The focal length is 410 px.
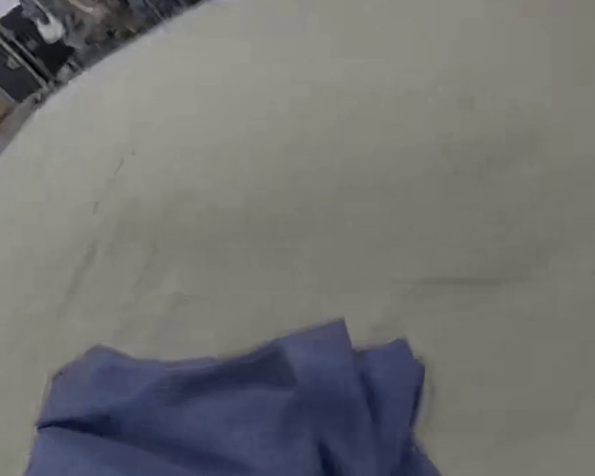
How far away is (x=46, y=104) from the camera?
1.276 m

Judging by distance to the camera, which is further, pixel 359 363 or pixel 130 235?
pixel 130 235

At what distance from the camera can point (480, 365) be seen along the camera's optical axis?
19.2 cm

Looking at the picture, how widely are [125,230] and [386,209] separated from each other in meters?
0.264

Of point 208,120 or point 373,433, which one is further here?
point 208,120

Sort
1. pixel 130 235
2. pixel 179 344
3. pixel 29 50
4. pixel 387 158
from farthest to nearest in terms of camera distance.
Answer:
pixel 29 50 → pixel 130 235 → pixel 387 158 → pixel 179 344

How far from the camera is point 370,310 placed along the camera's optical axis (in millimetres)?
235

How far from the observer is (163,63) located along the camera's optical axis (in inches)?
30.81

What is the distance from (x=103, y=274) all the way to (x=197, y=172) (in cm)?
14.3

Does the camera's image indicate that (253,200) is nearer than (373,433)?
No

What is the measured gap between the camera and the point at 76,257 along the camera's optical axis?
412 millimetres

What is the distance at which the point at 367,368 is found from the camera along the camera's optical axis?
0.661ft

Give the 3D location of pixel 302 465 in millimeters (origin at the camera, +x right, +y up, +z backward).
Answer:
(7, -100, -167)

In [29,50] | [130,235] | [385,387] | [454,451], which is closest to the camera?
[454,451]

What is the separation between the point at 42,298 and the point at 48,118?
0.922 meters

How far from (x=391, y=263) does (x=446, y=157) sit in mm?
102

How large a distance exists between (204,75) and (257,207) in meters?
0.373

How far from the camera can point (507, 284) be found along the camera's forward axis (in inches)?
8.51

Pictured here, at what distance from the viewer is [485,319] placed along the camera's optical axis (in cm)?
20.7

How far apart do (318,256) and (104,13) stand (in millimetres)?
3922

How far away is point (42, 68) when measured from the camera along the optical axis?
14.166ft

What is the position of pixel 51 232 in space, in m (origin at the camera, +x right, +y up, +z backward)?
(-0.329, 0.021, -0.491)

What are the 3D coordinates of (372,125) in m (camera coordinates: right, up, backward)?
(0.068, 0.097, -0.353)
